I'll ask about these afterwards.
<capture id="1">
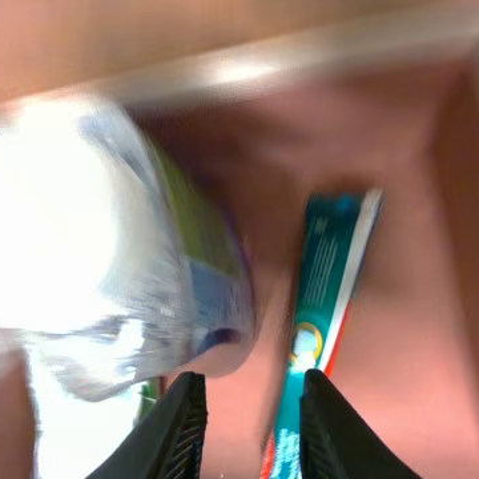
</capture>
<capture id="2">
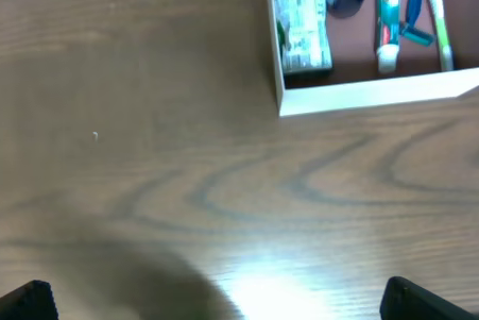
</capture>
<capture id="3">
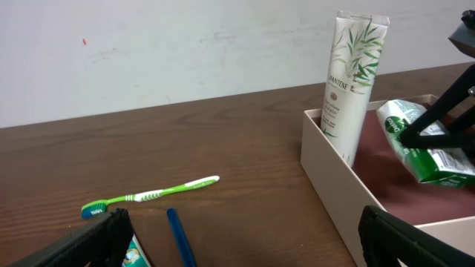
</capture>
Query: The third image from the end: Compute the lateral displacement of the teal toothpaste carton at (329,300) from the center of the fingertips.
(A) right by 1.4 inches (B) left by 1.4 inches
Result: A
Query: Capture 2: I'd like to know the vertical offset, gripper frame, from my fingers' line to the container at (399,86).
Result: up by 0.4 inches
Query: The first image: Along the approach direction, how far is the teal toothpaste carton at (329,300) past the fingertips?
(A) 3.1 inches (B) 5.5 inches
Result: A
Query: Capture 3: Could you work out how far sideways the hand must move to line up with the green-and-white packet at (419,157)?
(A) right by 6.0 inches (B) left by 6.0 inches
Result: A
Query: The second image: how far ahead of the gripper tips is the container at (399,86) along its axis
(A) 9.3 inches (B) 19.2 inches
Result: A
